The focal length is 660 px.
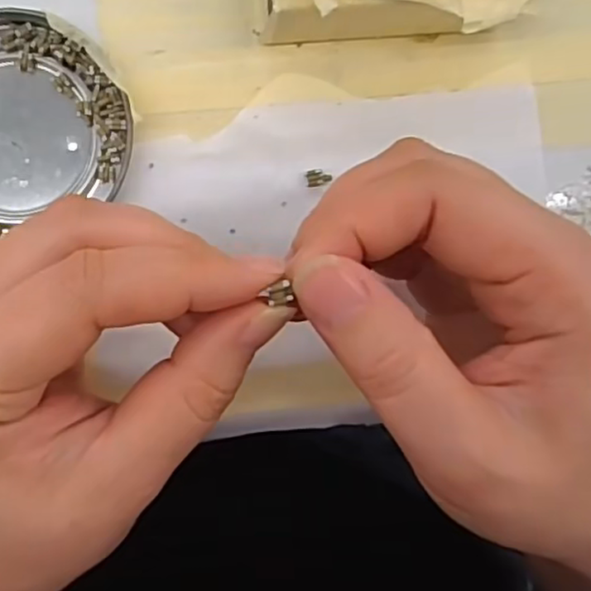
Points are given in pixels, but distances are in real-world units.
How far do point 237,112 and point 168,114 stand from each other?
0.076 feet

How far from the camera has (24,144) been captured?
0.209 m

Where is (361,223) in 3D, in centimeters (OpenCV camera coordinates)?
(1.4, -1.7, 15.1)

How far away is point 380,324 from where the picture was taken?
14.8cm

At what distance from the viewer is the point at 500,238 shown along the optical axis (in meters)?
0.150

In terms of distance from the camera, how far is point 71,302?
0.130m

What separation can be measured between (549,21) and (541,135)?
38 millimetres

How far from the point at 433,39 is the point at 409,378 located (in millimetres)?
132

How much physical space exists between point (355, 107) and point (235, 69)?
4.2cm

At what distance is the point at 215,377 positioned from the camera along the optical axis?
0.153 meters

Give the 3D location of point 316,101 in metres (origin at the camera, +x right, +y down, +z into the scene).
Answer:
(0.006, -0.066, 0.222)

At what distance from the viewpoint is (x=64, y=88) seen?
0.684 ft

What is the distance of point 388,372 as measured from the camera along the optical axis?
0.487 ft

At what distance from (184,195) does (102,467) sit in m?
0.100

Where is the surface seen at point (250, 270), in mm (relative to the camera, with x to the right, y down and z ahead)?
(-11, -6, 147)

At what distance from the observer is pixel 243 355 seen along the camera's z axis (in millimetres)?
154

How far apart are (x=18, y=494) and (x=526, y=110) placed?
0.646 feet

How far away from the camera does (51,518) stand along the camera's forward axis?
0.491ft
